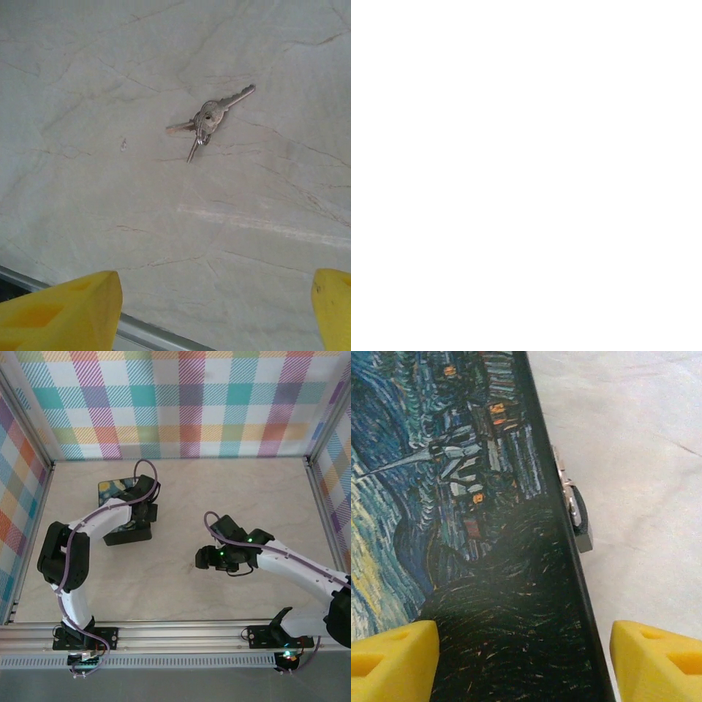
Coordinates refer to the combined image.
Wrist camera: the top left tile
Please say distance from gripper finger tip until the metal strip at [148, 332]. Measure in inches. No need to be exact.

8

